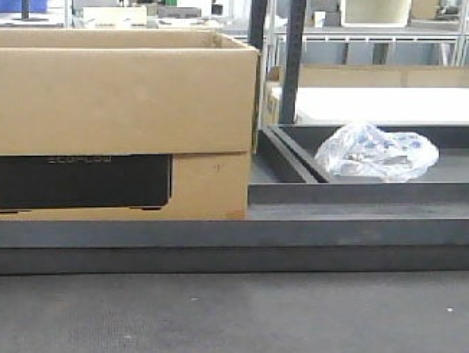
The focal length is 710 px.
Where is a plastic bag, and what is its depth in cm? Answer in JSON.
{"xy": [358, 150], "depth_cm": 166.3}
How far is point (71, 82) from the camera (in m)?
0.853
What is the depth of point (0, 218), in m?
0.912
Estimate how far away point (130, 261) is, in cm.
93.3
